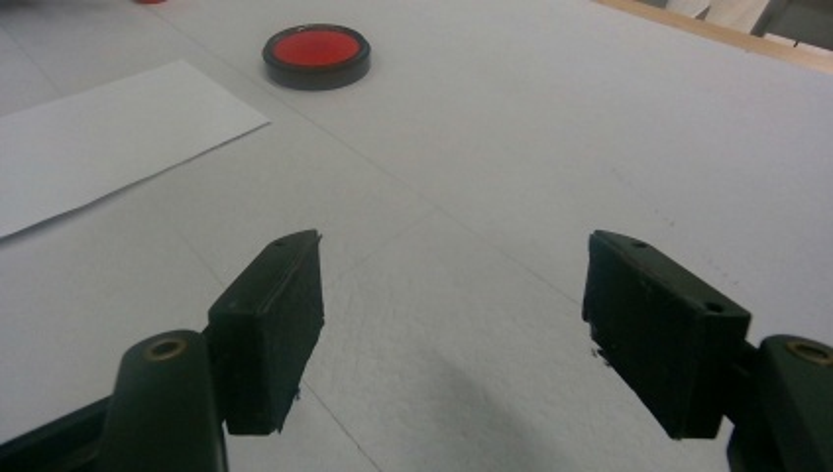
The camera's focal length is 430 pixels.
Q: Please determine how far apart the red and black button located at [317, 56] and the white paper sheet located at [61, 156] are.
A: 5.8 inches
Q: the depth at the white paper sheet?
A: 8.4 inches
